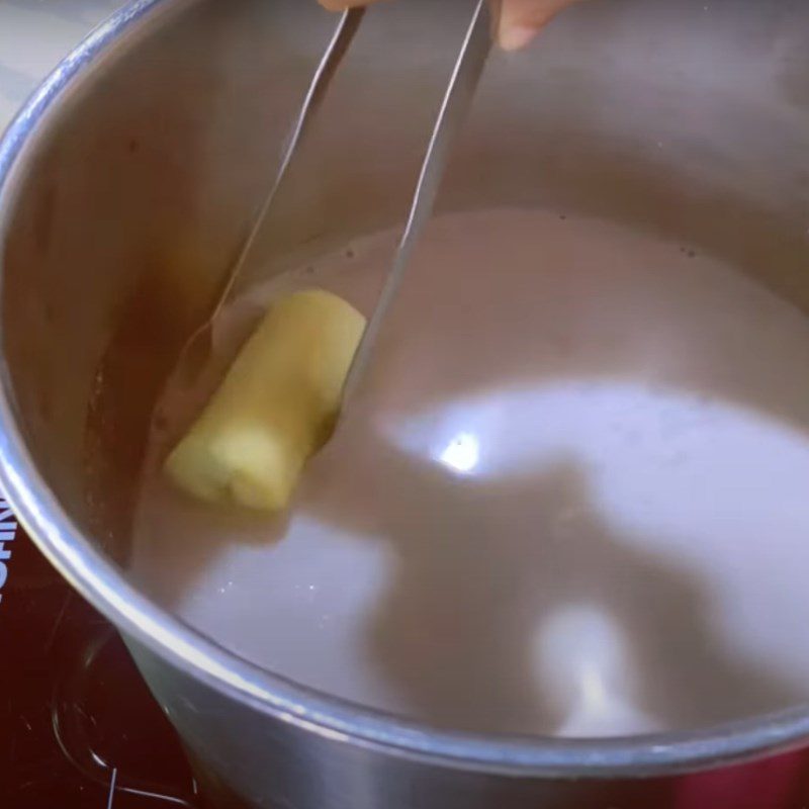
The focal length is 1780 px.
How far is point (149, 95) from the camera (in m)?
0.460
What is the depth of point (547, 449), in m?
0.507
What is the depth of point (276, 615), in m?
0.467
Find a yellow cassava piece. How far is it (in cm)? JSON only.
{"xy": [271, 405], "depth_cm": 47.8}
